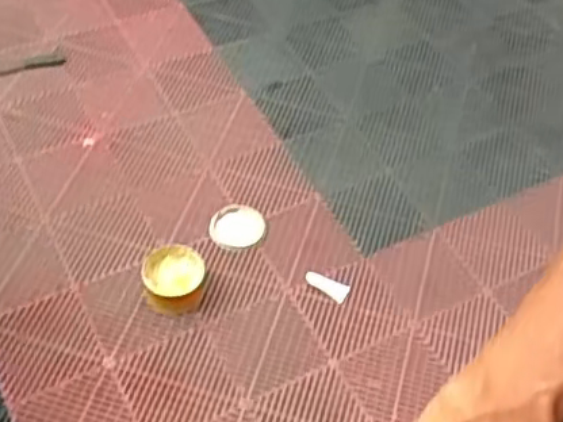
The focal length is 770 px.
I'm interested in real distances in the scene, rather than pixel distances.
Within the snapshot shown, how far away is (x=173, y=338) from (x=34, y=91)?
0.938m

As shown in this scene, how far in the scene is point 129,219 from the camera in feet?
5.951

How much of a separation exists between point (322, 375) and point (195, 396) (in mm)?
257

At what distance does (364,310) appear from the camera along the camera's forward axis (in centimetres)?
168.3

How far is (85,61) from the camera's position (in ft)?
7.360

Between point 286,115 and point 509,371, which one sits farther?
point 286,115

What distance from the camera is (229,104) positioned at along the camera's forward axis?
2108mm

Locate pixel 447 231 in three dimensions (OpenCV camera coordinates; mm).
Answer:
(394, 50, 1828)

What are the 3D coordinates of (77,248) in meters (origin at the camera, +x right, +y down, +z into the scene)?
(-0.456, 0.083, 1.754)

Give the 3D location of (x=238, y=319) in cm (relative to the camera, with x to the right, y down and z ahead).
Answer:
(-9.0, 23.1, 164.7)

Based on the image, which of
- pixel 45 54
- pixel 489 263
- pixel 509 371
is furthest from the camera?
pixel 45 54

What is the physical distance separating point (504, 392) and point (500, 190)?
1.733 meters

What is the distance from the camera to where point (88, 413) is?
4.910 feet

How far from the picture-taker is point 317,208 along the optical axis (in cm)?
186.6

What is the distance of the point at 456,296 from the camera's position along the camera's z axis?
171.4 cm

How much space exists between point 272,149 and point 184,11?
0.637m

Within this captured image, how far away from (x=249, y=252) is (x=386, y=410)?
18.94 inches

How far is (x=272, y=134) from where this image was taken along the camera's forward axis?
6.682 ft

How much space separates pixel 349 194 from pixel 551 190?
1.643ft

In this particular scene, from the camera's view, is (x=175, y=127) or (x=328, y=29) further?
(x=328, y=29)

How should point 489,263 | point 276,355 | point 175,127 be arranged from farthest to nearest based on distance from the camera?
point 175,127
point 489,263
point 276,355

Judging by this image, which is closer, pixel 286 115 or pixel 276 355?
pixel 276 355

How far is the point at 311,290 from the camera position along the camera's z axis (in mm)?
1700
